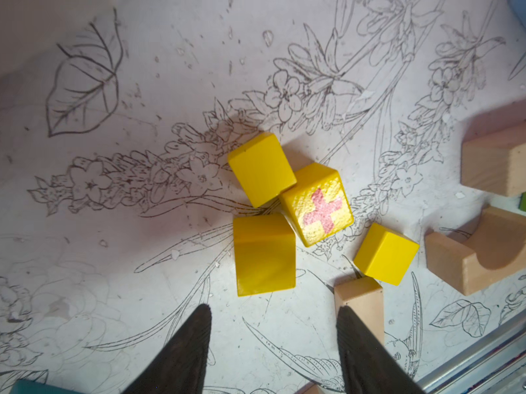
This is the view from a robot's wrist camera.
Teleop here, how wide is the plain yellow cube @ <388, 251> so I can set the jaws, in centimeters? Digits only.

3.3

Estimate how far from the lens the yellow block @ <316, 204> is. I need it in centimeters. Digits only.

10.7

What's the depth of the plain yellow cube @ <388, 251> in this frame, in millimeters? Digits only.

141

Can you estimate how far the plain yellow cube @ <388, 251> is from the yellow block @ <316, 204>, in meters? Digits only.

0.069

